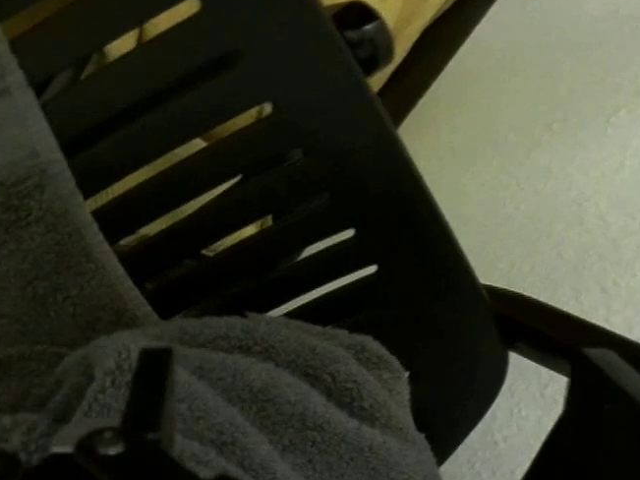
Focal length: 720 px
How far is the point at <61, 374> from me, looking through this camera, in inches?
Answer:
It's roughly 10.8 in from the lens.
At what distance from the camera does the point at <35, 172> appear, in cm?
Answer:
Somewhere near 25.7 cm.
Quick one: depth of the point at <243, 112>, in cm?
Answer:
The camera is 28.1 cm from the point at <243, 112>.
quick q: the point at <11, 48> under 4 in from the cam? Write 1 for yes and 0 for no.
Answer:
0
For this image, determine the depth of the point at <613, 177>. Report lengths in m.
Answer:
Its depth is about 0.601 m.
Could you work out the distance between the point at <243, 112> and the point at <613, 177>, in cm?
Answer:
I'd say 41.1 cm.
